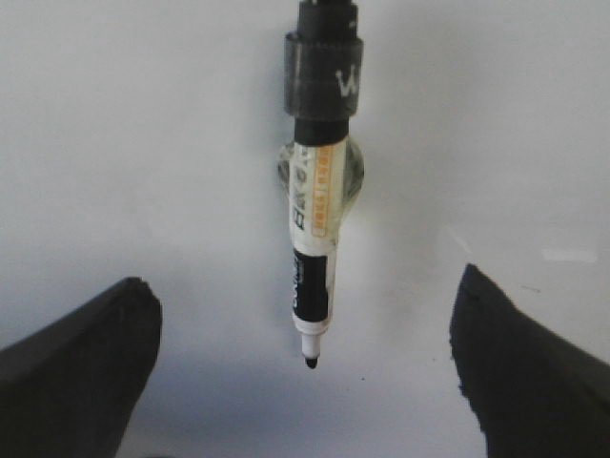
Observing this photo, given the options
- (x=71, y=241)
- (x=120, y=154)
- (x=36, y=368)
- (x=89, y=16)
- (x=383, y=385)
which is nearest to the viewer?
(x=36, y=368)

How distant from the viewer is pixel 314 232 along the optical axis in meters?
0.152

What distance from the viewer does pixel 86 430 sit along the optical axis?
0.273 ft

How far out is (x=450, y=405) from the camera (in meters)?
0.221

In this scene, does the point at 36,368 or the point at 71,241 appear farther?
the point at 71,241

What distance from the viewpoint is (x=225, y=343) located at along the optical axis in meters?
0.218

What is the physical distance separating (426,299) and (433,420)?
74 millimetres

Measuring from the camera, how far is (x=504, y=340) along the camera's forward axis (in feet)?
0.288

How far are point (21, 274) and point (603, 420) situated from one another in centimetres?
22.3

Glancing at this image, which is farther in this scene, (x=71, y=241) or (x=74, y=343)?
(x=71, y=241)

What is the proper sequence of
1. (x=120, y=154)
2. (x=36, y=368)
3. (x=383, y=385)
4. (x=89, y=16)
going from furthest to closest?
(x=383, y=385), (x=120, y=154), (x=89, y=16), (x=36, y=368)

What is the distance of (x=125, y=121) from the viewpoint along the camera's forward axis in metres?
0.170

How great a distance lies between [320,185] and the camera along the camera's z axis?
14.3cm

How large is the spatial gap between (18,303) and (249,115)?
14.8 cm

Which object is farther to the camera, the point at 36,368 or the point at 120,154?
the point at 120,154

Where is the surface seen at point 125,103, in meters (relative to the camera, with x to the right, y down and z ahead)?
(-0.064, -0.037, 0.167)

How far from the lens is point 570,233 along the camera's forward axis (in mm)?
171

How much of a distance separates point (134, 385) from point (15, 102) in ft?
0.405

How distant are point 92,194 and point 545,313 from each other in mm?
187

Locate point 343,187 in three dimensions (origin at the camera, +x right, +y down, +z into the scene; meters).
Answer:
(0.013, -0.007, 0.159)

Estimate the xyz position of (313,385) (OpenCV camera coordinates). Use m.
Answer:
(0.004, 0.085, 0.225)

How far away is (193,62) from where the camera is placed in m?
0.158

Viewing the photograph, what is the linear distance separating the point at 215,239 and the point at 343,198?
59mm
